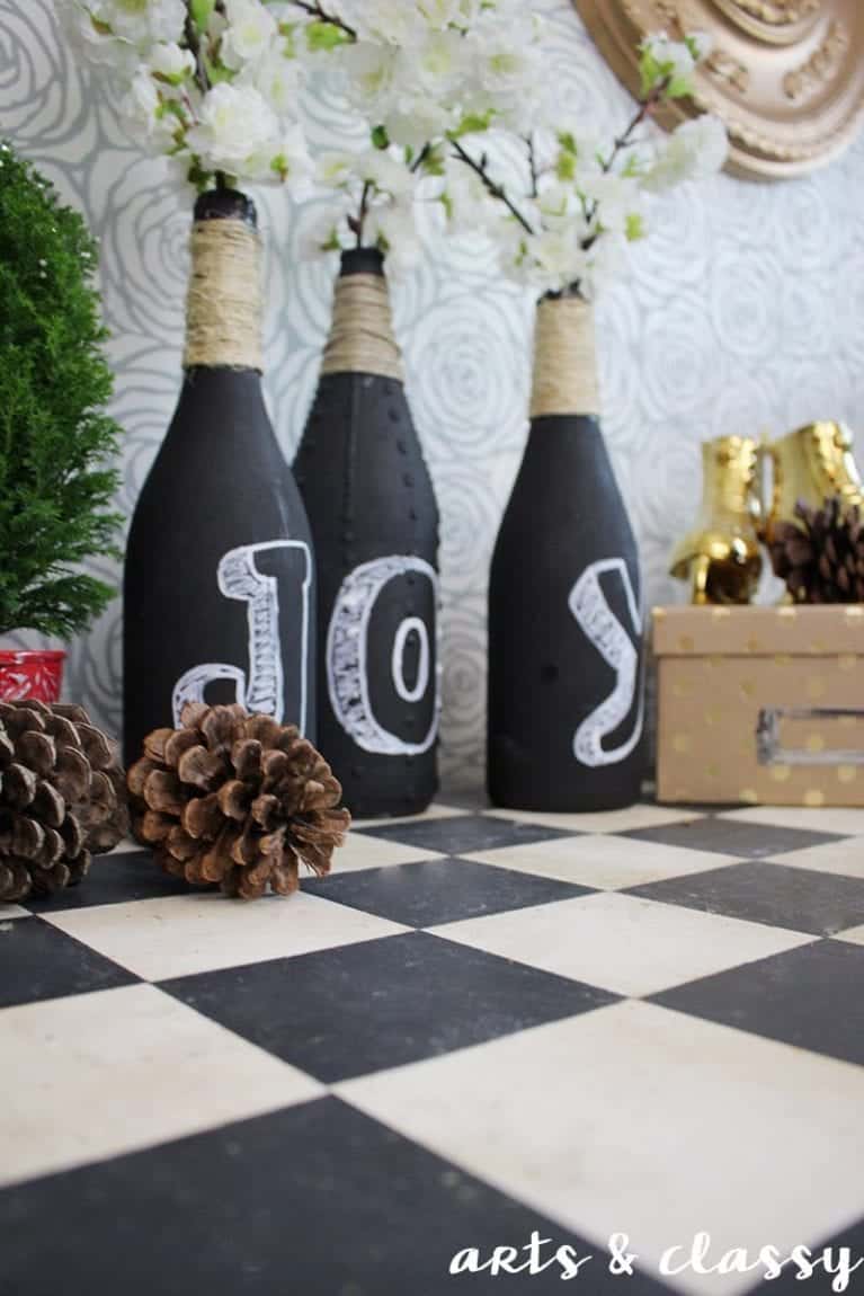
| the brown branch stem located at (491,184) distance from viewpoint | 36.3 inches |
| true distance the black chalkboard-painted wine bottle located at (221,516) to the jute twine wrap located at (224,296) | 4.2 inches |
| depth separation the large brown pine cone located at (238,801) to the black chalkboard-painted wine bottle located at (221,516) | 4.2 inches |
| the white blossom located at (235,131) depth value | 30.7 inches |
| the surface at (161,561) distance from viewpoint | 31.5 inches |
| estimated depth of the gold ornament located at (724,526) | 42.6 inches |
